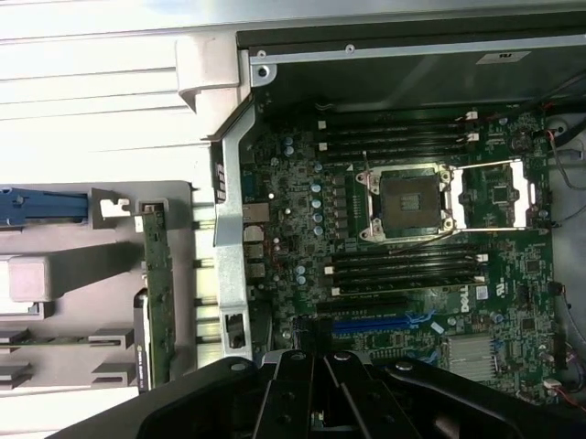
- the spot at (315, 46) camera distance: 20.1 centimeters
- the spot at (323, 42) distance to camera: 20.1 centimeters
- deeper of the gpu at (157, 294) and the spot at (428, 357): the spot at (428, 357)
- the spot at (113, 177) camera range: 36.7 centimeters
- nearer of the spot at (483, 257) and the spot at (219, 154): the spot at (219, 154)
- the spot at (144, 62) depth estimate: 36.2 centimeters
